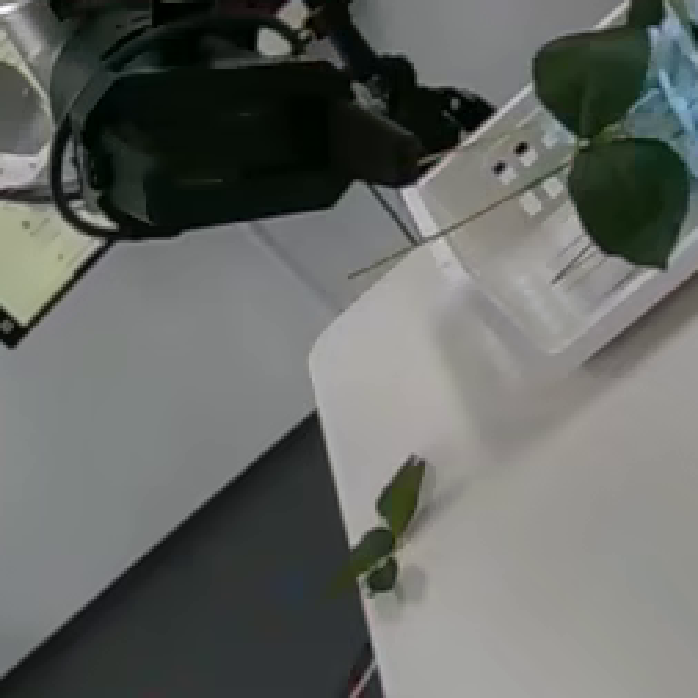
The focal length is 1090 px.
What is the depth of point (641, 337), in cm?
79.1
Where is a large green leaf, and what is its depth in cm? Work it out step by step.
Pixel: (589, 86)
Opposite edges: (536, 82), (644, 82)
Size in pixels = 644 − 536 = 108 px
Real size ≈ 7.7 cm
Depth = focal length × real size / size in pixels = 1090 × 7.7 / 108 = 77.7 cm
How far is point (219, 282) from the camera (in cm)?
259.6
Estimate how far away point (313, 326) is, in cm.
271.9
